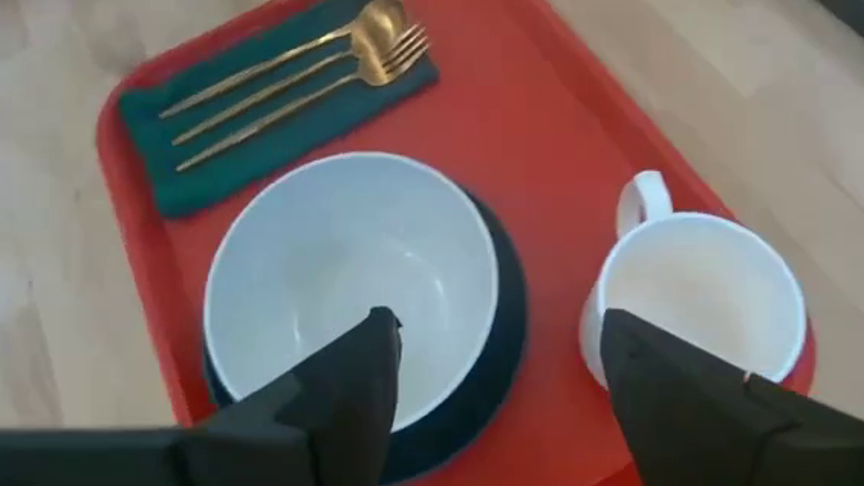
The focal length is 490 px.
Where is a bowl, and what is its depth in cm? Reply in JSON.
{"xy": [331, 278], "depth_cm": 30.2}
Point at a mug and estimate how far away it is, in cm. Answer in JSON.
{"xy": [698, 294], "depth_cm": 24.5}
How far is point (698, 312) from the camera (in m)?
0.245
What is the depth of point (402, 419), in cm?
22.3
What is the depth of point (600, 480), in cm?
27.6
